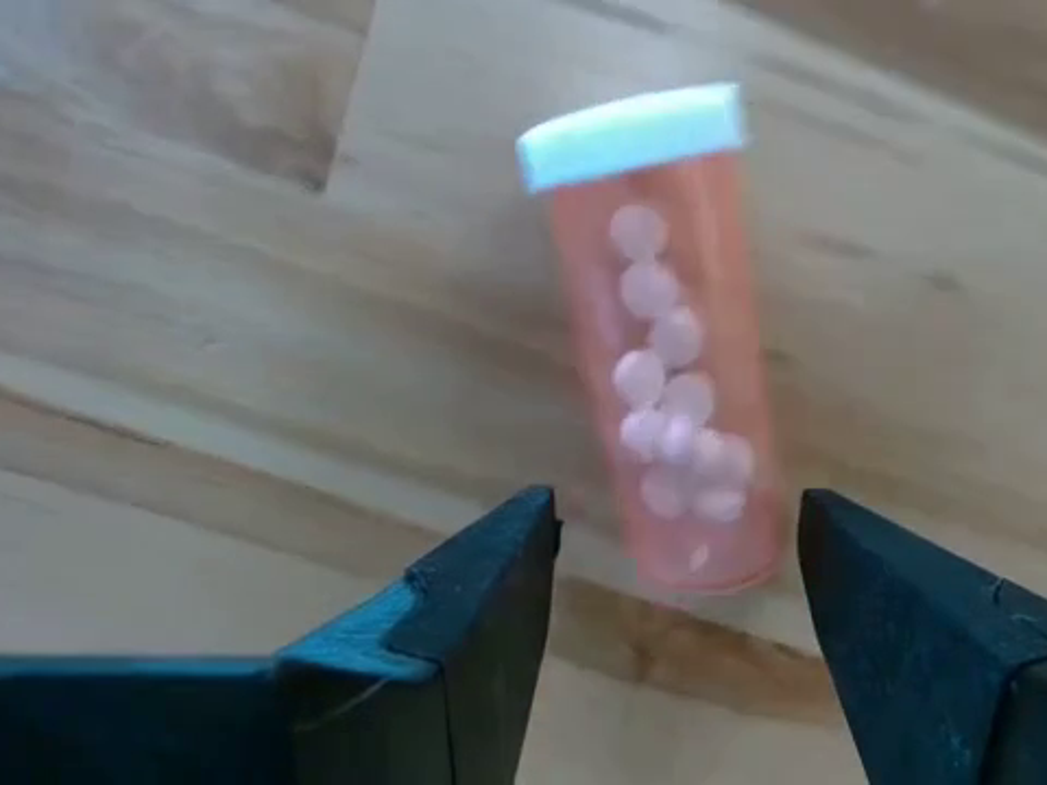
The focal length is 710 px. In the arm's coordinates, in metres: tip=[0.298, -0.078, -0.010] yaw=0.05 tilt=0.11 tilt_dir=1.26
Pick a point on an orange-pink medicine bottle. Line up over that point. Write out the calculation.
Orange-pink medicine bottle: pixel (653, 347)
Where the gripper would land: (689, 521)
Error right in the image ≈ -0.006 m
Error up in the image ≈ 0.028 m
Image right, in the arm's axes = (cos(yaw), sin(yaw)) = (cos(0.05), sin(0.05)) = (0.999, 0.050)
Image up, in the arm's axes = (-sin(yaw), cos(yaw)) = (-0.050, 0.999)
Move = error right * image right + error up * image up = -0.006 * (0.999, 0.050) + 0.028 * (-0.050, 0.999) = (-0.007, 0.028) m
Target = tip + move = (0.298, -0.078) + (-0.007, 0.028) = (0.291, -0.050) m
Distance to move = sqrt((-0.007)^2 + 0.028^2) = 0.029 m
Lined up before moving (within 0.02 m)? 0.029 >= 0.02, so no
